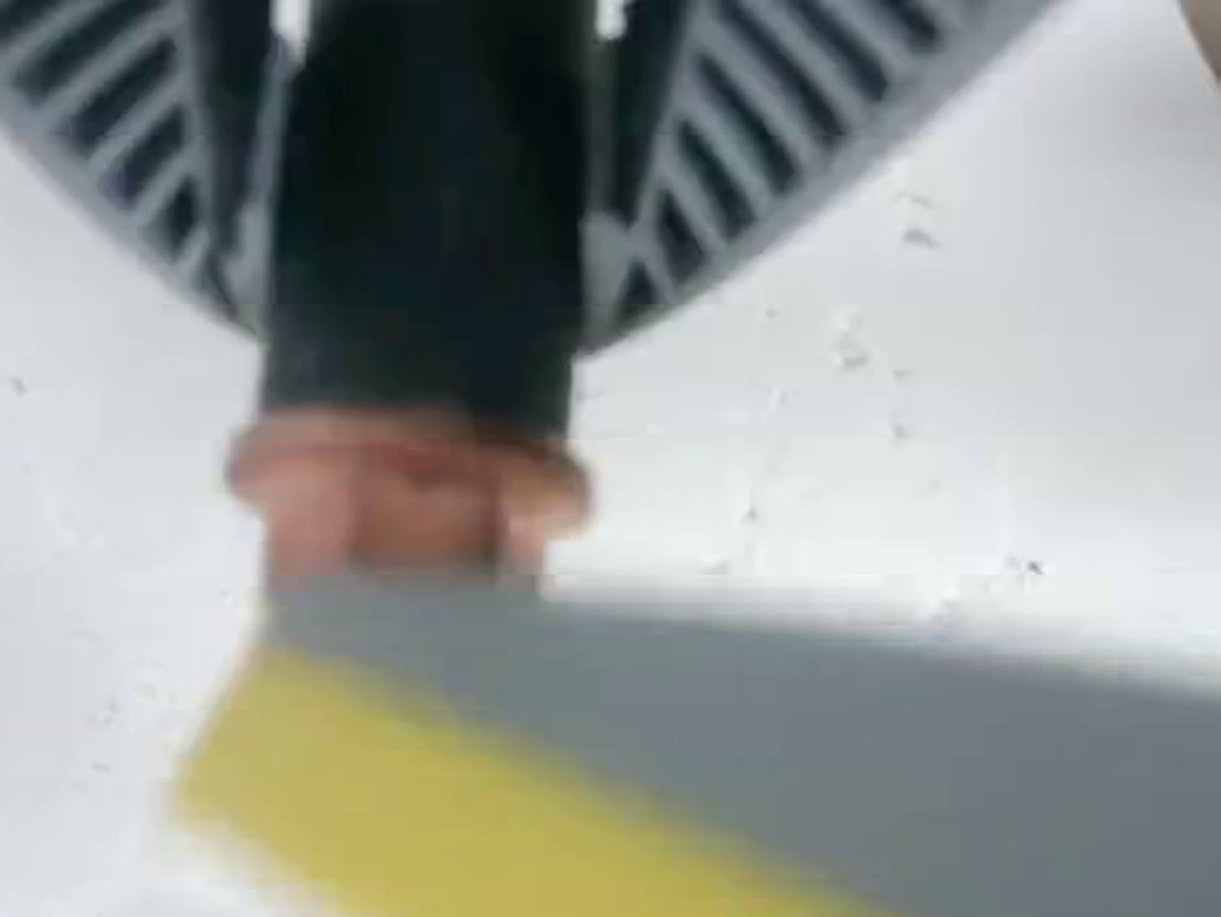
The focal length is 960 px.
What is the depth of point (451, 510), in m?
0.10
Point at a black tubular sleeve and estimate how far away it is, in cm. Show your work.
Pixel: (425, 263)
Edge pixels: (279, 196), (576, 225)
Span in the image = sqrt((576 - 279)^2 + (225 - 196)^2) = 298 px
Real span: about 3.4 cm
Distance from the camera = focal length * real span / span in the image = 960 * 3.4 / 298 = 11.0 cm
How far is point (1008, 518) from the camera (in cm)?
27.0
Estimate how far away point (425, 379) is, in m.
0.10
